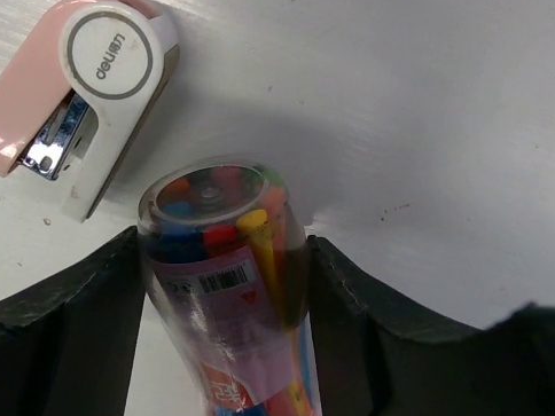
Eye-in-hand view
the surface at (x=71, y=76) depth (from camera) ... 10.7 cm.
the surface at (x=485, y=252) or the surface at (x=427, y=9) in front ... The surface at (x=427, y=9).
the surface at (x=118, y=322) camera distance ... 11.2 cm.
